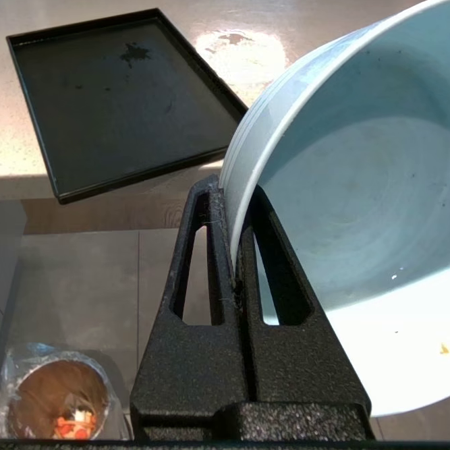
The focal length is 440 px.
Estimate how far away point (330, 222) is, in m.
0.210
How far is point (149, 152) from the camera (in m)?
0.487
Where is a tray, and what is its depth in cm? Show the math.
Location: (135, 110)
Edge pixels: (32, 121), (211, 68)
Apparent span = √((211 − 32)² + (121 − 68)²) = 187 px
Actual span ≈ 24.5 cm
Distance = focal length × actual span ÷ apparent span = 440 × 24.5 ÷ 187 = 57.6 cm
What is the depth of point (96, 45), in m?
0.650
